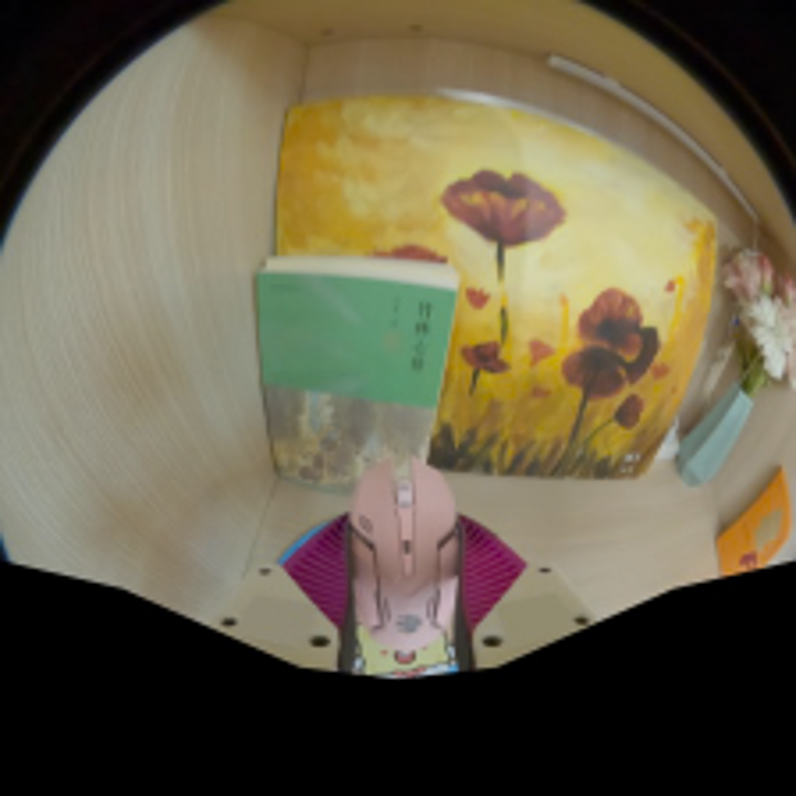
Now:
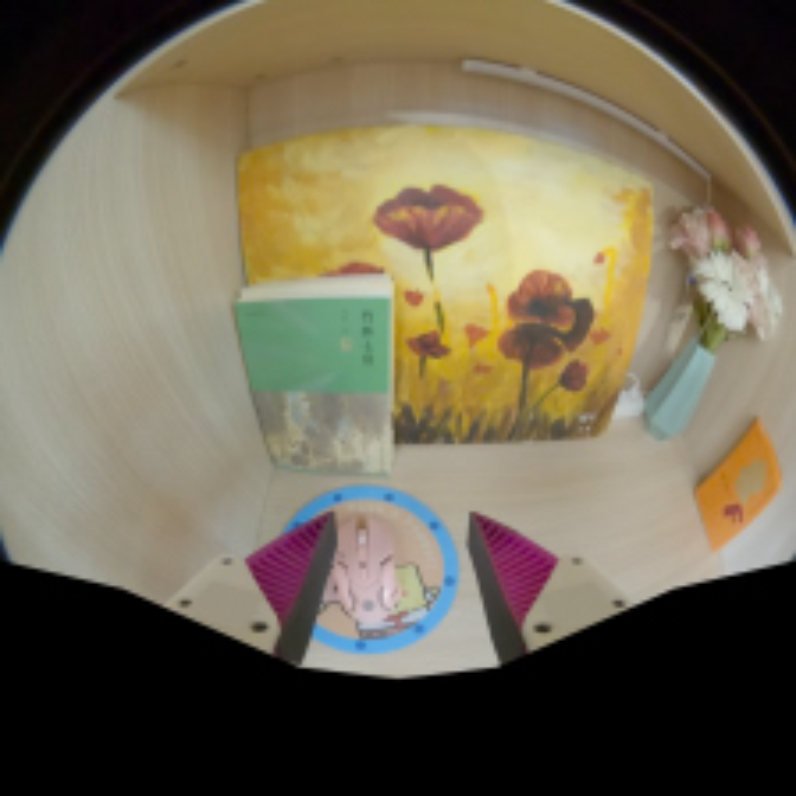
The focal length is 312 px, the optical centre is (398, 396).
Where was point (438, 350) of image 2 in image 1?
[496, 364]
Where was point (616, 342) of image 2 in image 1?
[673, 379]
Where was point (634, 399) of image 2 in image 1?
[670, 442]
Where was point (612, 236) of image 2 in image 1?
[683, 265]
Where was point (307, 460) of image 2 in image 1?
[319, 475]
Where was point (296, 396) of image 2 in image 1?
[318, 397]
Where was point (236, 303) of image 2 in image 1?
[259, 274]
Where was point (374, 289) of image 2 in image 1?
[437, 278]
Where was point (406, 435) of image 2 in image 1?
[440, 459]
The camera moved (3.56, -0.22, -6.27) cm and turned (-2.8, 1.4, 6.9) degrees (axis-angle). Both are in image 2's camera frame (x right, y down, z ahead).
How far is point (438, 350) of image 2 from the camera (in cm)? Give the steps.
In image 1: (496, 364)
Lens distortion: small
With the camera's turn undone = (496, 364) rotated by (2.8, -1.4, -6.9) degrees = (483, 338)
Shift in x = 483 - 438 = 45 px
Pixels from centre = 483 - 398 = 85 px
Depth = (focal length * move right - pixels from centre * move ahead) / shift = (312 * 3.56 - 85 * (-6.27)) / 45 = (1110.72 - (-532.95)) / 45 = 1643.67 / 45 = 36.5 cm
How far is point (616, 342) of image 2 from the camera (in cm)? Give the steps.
In image 1: (673, 379)
Lens distortion: too large to triangulate
Depth ~ 33.1 cm
